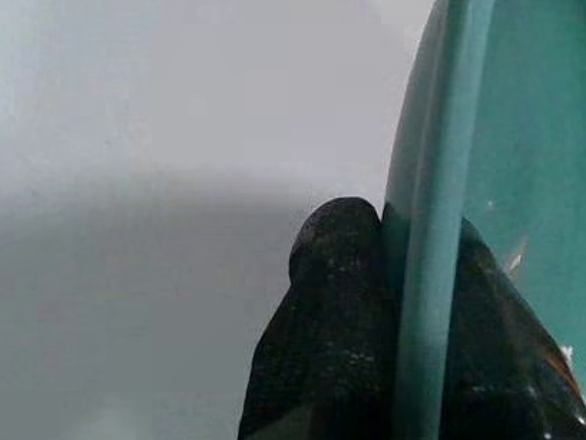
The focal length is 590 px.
Is point (423, 172) at a shallower depth than point (212, 208)? Yes
Find the distance between point (334, 262) and the camera. About 6.9 cm
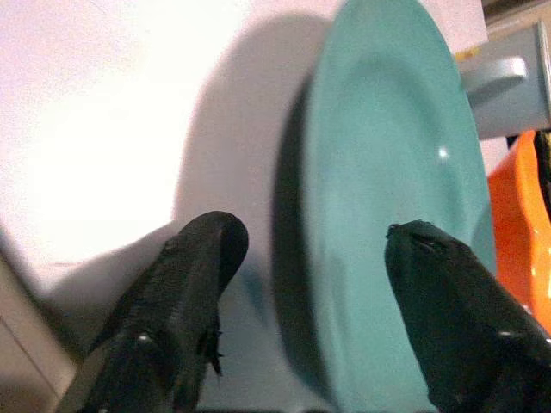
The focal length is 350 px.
Is point (25, 398) at a shallower depth than point (380, 102)? Yes
Find the distance between point (176, 239) and the camera. About 8.1 cm
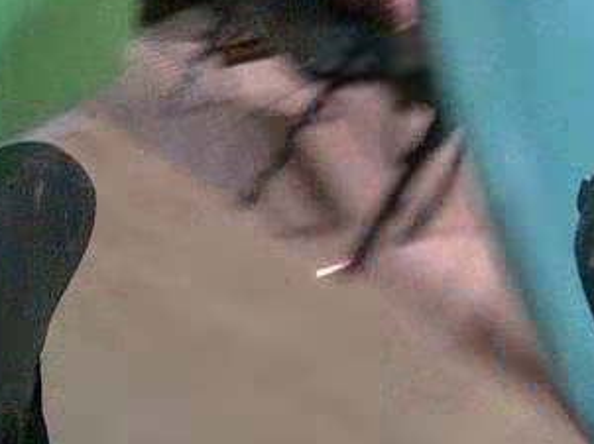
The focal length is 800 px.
Is point (28, 12) at a shallower depth than point (585, 350)? No
Find the distance between point (557, 321) and the camera. About 10.7 cm
